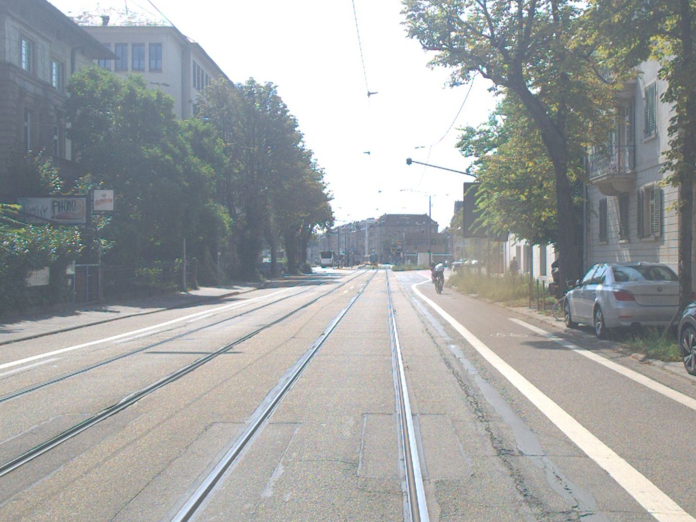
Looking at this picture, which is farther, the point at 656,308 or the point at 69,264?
the point at 69,264

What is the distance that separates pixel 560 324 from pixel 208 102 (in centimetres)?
5229

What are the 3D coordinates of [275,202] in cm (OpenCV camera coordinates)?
(-568, -441, 6497)

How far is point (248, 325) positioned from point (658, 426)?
1379cm

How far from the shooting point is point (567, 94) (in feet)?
68.5

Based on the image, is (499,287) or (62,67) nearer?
(499,287)

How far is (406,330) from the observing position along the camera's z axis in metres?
18.0

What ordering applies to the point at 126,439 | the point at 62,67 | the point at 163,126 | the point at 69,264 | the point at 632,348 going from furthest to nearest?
1. the point at 62,67
2. the point at 163,126
3. the point at 69,264
4. the point at 632,348
5. the point at 126,439

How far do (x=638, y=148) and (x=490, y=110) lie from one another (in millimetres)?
14238

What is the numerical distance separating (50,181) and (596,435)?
92.2 ft

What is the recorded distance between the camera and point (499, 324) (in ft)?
65.4

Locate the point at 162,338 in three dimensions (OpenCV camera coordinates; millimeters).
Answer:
(-3798, 1513, 17191)

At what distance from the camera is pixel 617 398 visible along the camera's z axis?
30.8 feet

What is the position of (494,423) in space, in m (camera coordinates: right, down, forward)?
(1.40, 1.48, 7.77)

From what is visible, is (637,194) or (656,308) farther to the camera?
(637,194)

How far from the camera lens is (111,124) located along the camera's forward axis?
3891 cm

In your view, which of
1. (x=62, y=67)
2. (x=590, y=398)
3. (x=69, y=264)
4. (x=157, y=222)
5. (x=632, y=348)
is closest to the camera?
(x=590, y=398)

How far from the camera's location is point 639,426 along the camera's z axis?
7733mm

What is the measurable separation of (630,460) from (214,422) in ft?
12.5

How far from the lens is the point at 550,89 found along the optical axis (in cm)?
2132

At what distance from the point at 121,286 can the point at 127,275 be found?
878 mm

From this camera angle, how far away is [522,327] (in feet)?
62.5

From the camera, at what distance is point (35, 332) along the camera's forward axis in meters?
20.5
